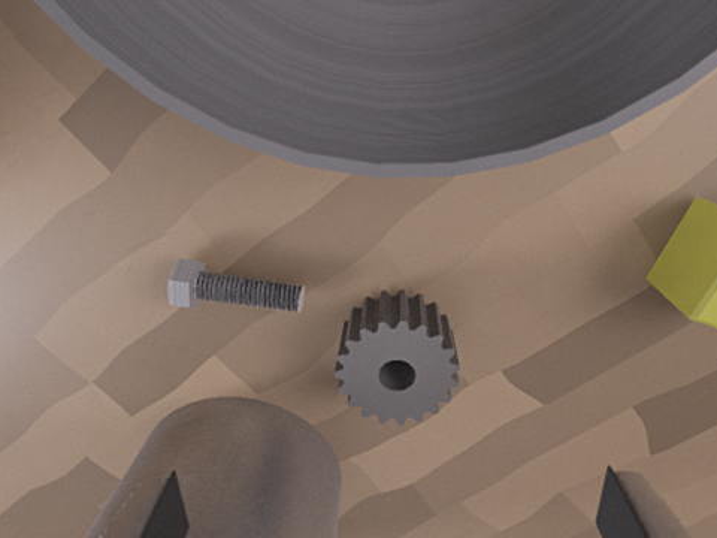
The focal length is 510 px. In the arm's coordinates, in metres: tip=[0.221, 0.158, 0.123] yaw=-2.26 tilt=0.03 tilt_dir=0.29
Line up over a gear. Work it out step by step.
Gear: at (396, 342)
Spot straight below the gripper: (393, 289)
Gap right in the image ≈ 0.001 m
Gap up in the image ≈ -0.008 m
Image right, in the arm's axes = (cos(yaw), sin(yaw)) = (cos(-2.26), sin(-2.26)) = (-0.636, -0.772)
Image up, in the arm's axes = (-sin(yaw), cos(yaw)) = (0.772, -0.636)
Move = gap right × image right + gap up × image up = 0.001 × (-0.636, -0.772) + (-0.008) × (0.772, -0.636) = (-0.007, 0.004) m
New position = tip + move = (0.221, 0.158) + (-0.007, 0.004) = (0.214, 0.162) m
Length of the move = √((-0.007)² + 0.004²) = 0.008 m
Lined up before moving (within 0.02 m)? 0.008 < 0.02, so yes
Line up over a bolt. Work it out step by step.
Bolt: at (229, 289)
Spot straight below the gripper: (393, 289)
Gap right in the image ≈ -0.054 m
Gap up in the image ≈ 0.006 m
Image right, in the arm's axes = (cos(yaw), sin(yaw)) = (cos(-2.26), sin(-2.26)) = (-0.636, -0.772)
Image up, in the arm's axes = (-sin(yaw), cos(yaw)) = (0.772, -0.636)
Move = gap right × image right + gap up × image up = -0.054 × (-0.636, -0.772) + 0.006 × (0.772, -0.636) = (0.039, 0.038) m
New position = tip + move = (0.221, 0.158) + (0.039, 0.038) = (0.260, 0.196) m
Length of the move = √(0.039² + 0.038²) = 0.054 m
Lined up before moving (within 0.02 m)? 0.054 ≥ 0.02, so no
